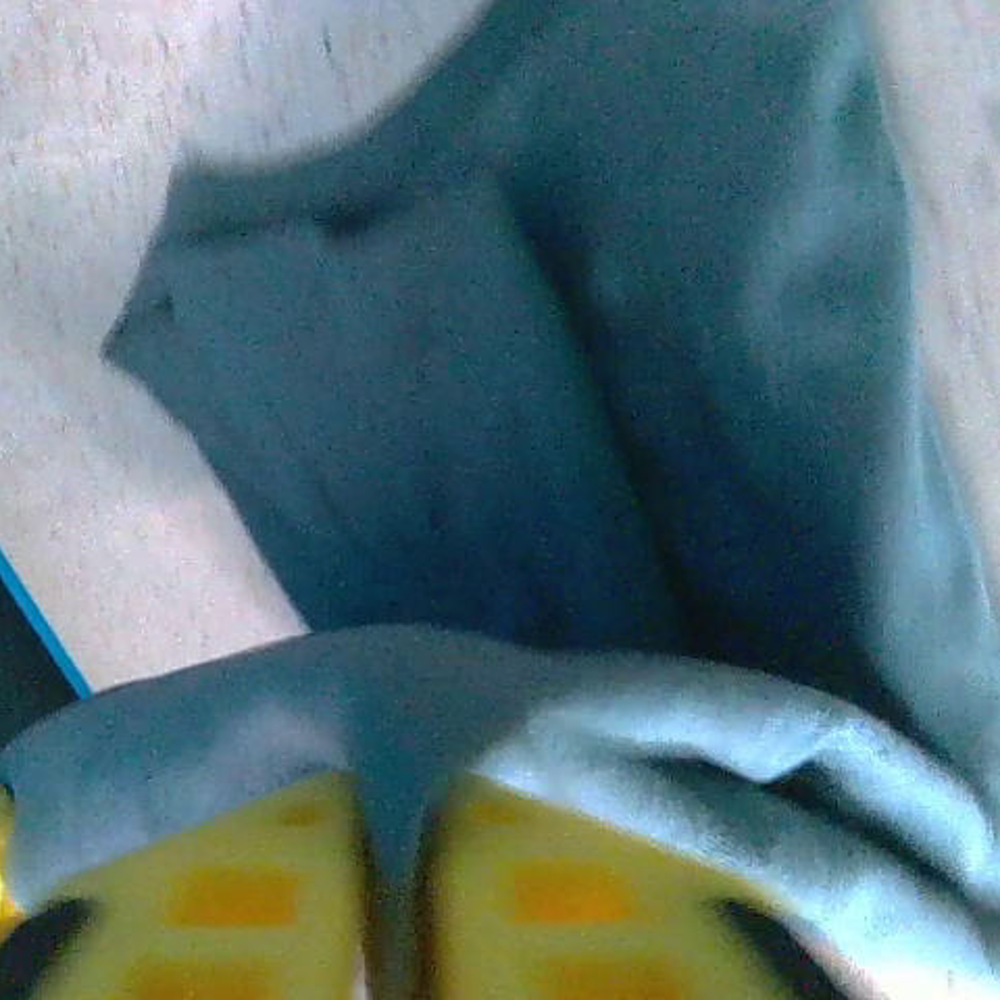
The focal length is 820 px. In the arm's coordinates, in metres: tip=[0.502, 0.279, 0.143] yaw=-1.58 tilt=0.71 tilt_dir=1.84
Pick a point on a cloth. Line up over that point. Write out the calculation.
Cloth: at (540, 369)
Spot straight below the gripper: (751, 420)
Offset right in the image ≈ -0.048 m
Offset up in the image ≈ -0.004 m
Image right, in the arm's axes = (cos(yaw), sin(yaw)) = (cos(-1.58), sin(-1.58)) = (-0.009, -1.000)
Image up, in the arm's axes = (-sin(yaw), cos(yaw)) = (1.000, -0.009)
Move = offset right × image right + offset up × image up = -0.048 × (-0.009, -1.000) + (-0.004) × (1.000, -0.009) = (-0.004, 0.048) m
New position = tip + move = (0.502, 0.279) + (-0.004, 0.048) = (0.498, 0.327) m
Length of the move = √((-0.004)² + 0.048²) = 0.048 m
Lined up before the move (within 0.02 m)? 0.048 ≥ 0.02, so no
